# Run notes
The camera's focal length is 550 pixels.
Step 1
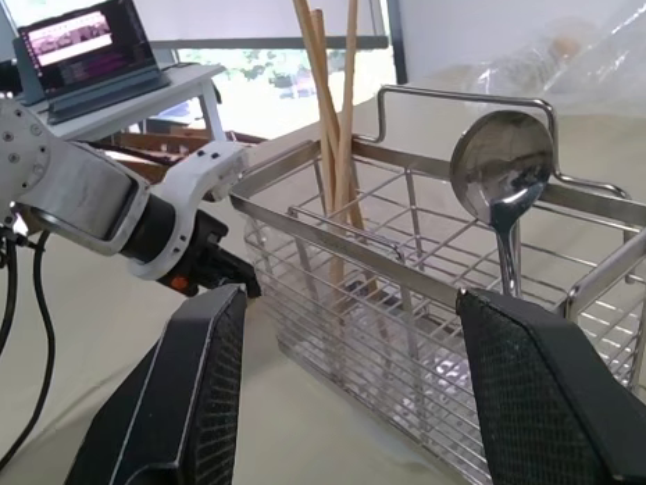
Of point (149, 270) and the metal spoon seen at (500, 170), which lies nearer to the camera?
the metal spoon seen at (500, 170)

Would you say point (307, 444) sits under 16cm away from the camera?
no

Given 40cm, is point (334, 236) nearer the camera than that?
yes

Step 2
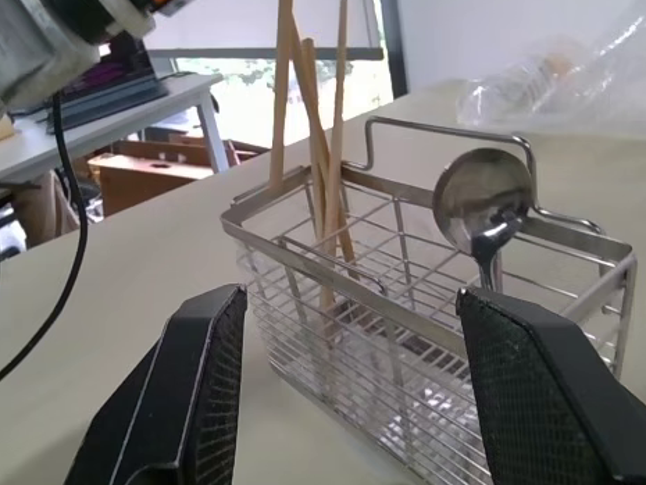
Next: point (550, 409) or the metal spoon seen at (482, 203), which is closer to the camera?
point (550, 409)

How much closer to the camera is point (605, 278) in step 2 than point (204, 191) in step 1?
15.6cm

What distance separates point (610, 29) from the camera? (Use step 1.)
about 57.3cm

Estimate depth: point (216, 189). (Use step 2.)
about 72.3cm

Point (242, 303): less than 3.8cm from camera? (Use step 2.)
no

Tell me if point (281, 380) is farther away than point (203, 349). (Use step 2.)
yes

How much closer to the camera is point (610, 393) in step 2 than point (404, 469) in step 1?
23.1cm

